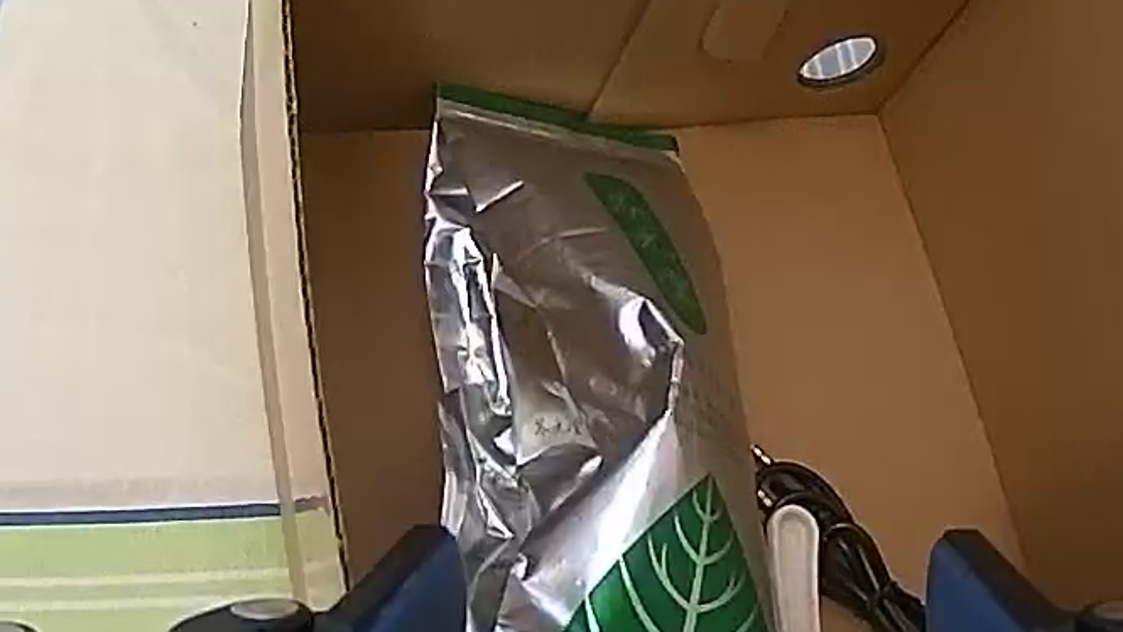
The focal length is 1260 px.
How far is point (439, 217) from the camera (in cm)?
32.1
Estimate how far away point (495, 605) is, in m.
0.254
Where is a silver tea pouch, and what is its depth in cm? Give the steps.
Position in the image: (591, 419)
Edge pixels: (444, 444), (741, 414)
Size in pixels = sqrt((741 - 444)^2 + (444 - 414)^2) = 299 px
Actual size ≈ 7.0 cm
Distance from the camera = focal length * actual size / size in pixels = 1260 * 7.0 / 299 = 29.5 cm
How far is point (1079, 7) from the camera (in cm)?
32.5
